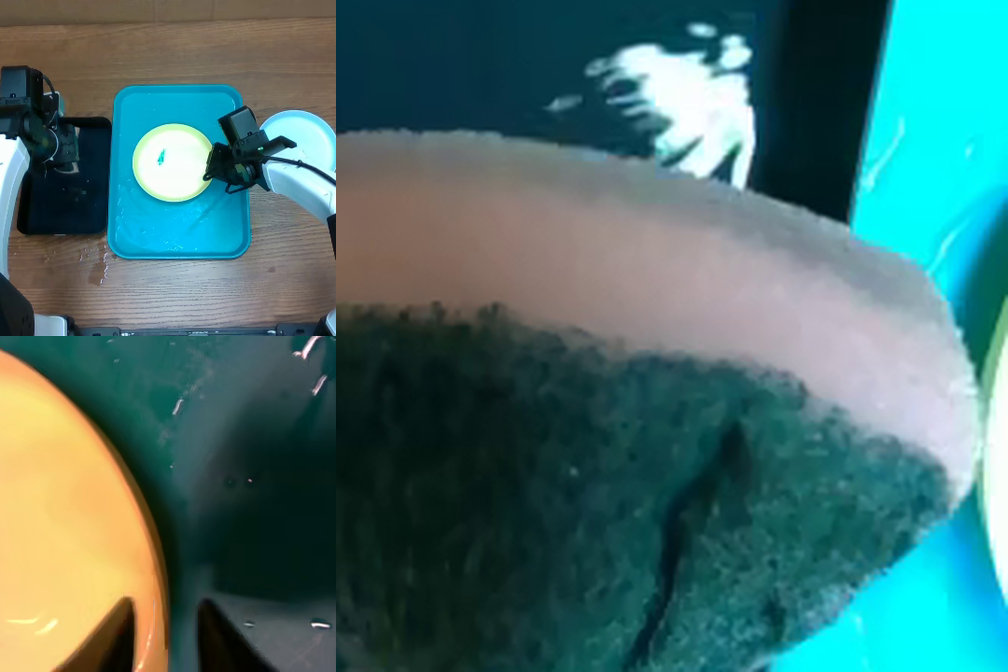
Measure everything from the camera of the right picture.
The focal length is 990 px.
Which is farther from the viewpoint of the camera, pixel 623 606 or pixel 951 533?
pixel 951 533

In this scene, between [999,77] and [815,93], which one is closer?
[815,93]

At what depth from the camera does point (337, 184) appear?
62mm

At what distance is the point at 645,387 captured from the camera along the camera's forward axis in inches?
2.31

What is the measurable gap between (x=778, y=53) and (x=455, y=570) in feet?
0.62

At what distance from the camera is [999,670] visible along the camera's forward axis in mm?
270

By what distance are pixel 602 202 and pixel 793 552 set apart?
0.088 ft

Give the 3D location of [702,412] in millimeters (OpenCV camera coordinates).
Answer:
(2, 5, 60)

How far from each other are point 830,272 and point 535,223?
20 millimetres

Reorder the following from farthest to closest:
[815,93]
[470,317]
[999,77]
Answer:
[999,77], [815,93], [470,317]

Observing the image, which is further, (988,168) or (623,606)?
(988,168)

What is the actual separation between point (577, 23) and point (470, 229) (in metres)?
0.17

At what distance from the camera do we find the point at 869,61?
0.21 meters

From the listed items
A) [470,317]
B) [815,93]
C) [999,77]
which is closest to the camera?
[470,317]

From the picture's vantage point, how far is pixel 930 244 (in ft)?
0.82

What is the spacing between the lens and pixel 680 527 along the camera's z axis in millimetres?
64

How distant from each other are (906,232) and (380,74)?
5.03 inches

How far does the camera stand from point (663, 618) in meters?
0.07

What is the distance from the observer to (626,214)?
0.06m

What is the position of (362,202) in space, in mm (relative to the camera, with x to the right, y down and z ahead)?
(-19, -8, 61)

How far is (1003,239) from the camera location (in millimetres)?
255

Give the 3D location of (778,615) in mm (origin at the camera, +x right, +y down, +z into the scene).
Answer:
(7, 20, 71)

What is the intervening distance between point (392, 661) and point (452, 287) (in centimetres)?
2.8
